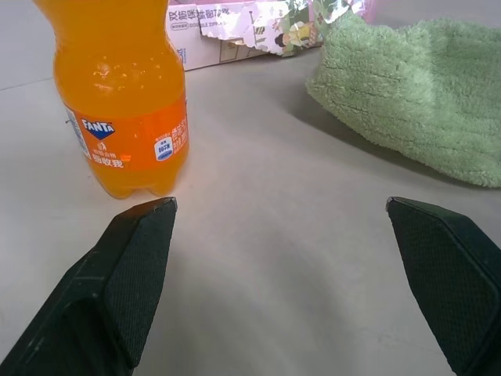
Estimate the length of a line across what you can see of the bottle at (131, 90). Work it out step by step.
Physical size ≈ 5.1 cm
Edge pixels: (65, 106), (184, 78)
Apparent size = √((184 - 65)² + (106 - 78)²) = 122 px
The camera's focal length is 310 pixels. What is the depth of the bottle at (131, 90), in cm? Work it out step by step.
Depth = focal length · physical size / apparent size = 310 · 5.1 / 122 = 13.0 cm
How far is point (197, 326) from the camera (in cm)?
12.6
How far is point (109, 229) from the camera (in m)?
0.07
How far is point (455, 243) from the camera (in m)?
0.07
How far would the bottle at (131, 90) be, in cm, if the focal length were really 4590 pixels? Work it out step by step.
Depth = focal length · physical size / apparent size = 4590 · 5.1 / 122 = 191.9 cm
